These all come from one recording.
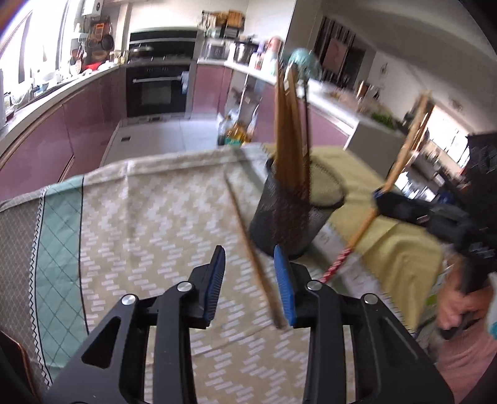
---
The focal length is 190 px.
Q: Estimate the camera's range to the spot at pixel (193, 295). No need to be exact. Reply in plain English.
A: The spot at pixel (193, 295) appears at a camera distance of 7 centimetres.
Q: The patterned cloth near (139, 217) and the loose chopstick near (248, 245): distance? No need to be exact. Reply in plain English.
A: The patterned cloth near (139, 217) and the loose chopstick near (248, 245) sit about 14 centimetres from each other.
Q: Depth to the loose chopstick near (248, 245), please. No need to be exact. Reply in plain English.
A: The loose chopstick near (248, 245) lies at roughly 23 centimetres from the camera.
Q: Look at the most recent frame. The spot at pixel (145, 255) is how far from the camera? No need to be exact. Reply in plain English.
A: Seen from the camera, the spot at pixel (145, 255) lies at a depth of 18 centimetres.
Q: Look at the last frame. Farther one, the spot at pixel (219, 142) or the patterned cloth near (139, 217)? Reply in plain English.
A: Of the two, the spot at pixel (219, 142) and the patterned cloth near (139, 217), the farther is the spot at pixel (219, 142).
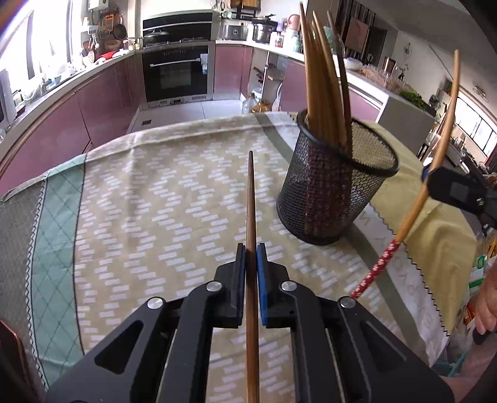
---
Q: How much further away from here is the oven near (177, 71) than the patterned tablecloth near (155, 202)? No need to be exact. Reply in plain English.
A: The depth offset of the oven near (177, 71) relative to the patterned tablecloth near (155, 202) is 149 centimetres.
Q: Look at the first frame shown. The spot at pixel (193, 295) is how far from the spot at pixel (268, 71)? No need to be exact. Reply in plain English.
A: In the real scene, the spot at pixel (268, 71) and the spot at pixel (193, 295) are separated by 166 centimetres, point to point.
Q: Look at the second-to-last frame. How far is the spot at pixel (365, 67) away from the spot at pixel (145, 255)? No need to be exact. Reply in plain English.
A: The 3D distance between the spot at pixel (365, 67) and the spot at pixel (145, 255) comes to 499 centimetres.
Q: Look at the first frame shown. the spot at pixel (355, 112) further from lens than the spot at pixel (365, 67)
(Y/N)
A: N
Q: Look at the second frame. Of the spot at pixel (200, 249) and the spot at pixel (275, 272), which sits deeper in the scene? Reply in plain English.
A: Of the spot at pixel (200, 249) and the spot at pixel (275, 272), the one sitting further away is the spot at pixel (200, 249).
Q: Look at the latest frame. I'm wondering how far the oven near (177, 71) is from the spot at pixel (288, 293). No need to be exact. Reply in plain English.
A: The spot at pixel (288, 293) and the oven near (177, 71) sit about 233 centimetres from each other.
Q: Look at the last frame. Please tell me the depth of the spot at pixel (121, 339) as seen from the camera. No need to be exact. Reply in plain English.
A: Looking through the camera, the spot at pixel (121, 339) is about 4 centimetres away.
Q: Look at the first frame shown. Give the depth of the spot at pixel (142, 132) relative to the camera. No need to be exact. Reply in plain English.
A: The spot at pixel (142, 132) appears at a camera distance of 176 centimetres.
